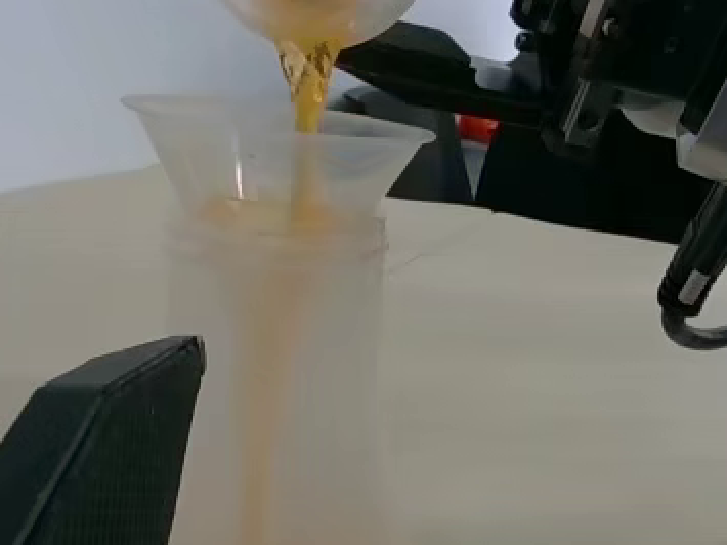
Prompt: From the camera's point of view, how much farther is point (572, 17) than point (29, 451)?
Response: ~4.7 in

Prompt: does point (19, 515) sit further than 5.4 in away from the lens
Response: no

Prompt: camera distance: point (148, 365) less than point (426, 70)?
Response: yes

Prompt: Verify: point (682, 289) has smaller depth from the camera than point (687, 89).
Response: no

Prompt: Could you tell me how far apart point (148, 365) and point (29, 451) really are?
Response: ~0.7 in

